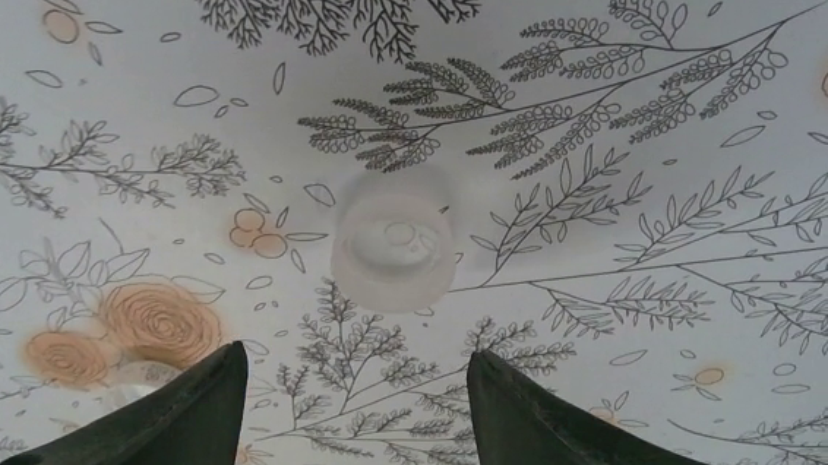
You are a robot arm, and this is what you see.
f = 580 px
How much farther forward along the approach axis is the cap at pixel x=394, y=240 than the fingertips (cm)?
3.1 cm.
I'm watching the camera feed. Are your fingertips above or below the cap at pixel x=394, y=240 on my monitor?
Below.
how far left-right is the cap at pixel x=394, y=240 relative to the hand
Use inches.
0.4 in to the right.
